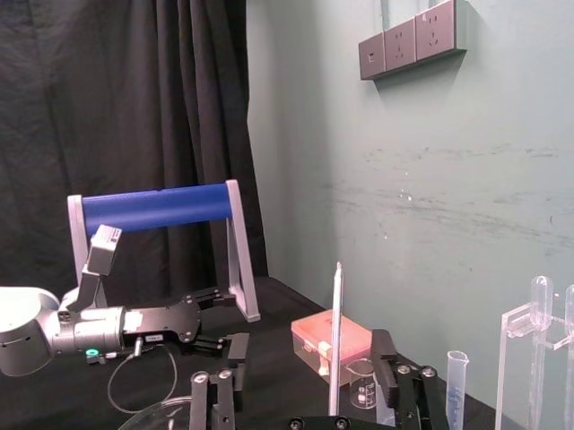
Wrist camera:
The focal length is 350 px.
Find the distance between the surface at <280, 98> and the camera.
1.292m

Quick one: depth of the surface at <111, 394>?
0.509m

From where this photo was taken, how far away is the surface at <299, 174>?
1.263m

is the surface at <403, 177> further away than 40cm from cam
Yes

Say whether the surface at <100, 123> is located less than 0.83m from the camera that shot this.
No

